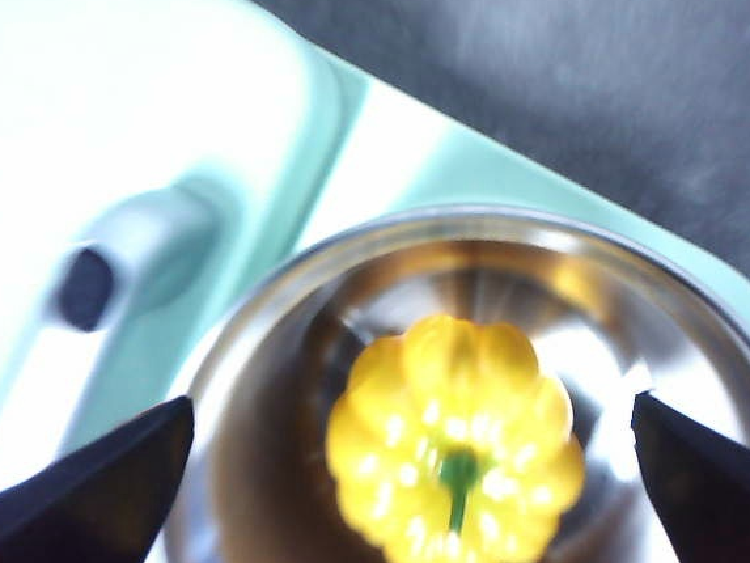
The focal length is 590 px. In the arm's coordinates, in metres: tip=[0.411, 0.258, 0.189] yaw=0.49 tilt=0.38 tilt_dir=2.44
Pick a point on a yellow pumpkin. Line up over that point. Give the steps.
Yellow pumpkin: pixel (453, 451)
Spot straight below the gripper: (436, 373)
Error right in the image ≈ 0.005 m
Error up in the image ≈ -0.022 m
Image right, in the arm's axes = (cos(yaw), sin(yaw)) = (cos(0.49), sin(0.49)) = (0.882, 0.471)
Image up, in the arm's axes = (-sin(yaw), cos(yaw)) = (-0.471, 0.882)
Move = error right · image right + error up · image up = 0.005 · (0.882, 0.471) + (-0.022) · (-0.471, 0.882) = (0.015, -0.017) m
Target = tip + move = (0.411, 0.258) + (0.015, -0.017) = (0.426, 0.241) m
Length of the move = √(0.015² + (-0.017)²) = 0.023 m
Already lined up (within 0.02 m)? 0.023 ≥ 0.02, so no
